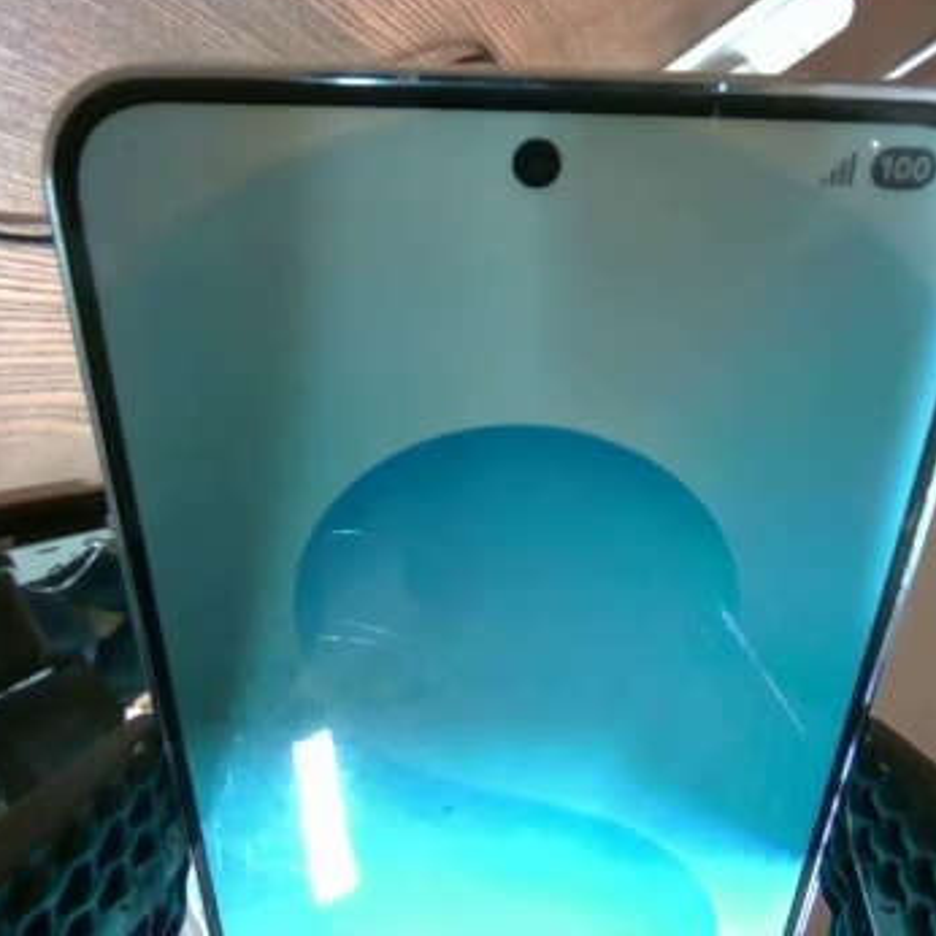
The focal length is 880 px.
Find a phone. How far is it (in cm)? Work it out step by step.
Position in the image: (534, 336)
Opposite edges: (112, 504), (929, 504)
Apparent span = 929 - 112 = 817 px
Real span: about 7.2 cm
Distance from the camera = focal length * real span / apparent span = 880 * 7.2 / 817 = 7.8 cm
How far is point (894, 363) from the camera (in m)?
0.071
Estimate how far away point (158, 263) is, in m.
0.069
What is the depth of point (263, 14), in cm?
25.3
